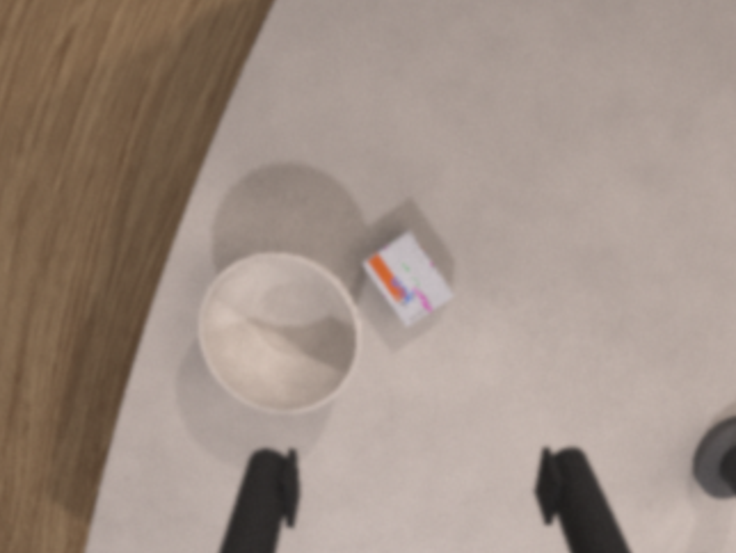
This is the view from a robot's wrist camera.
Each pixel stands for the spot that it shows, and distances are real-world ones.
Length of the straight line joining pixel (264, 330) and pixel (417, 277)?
15 cm

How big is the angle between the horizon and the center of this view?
78°

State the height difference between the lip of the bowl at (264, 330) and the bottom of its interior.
5 cm

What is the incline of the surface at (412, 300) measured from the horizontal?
0°

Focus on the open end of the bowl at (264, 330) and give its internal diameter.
13 cm

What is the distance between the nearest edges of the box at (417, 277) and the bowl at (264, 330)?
2 cm

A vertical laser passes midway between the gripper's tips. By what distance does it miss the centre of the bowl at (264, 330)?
13 cm

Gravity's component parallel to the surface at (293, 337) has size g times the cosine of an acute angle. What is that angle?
90°

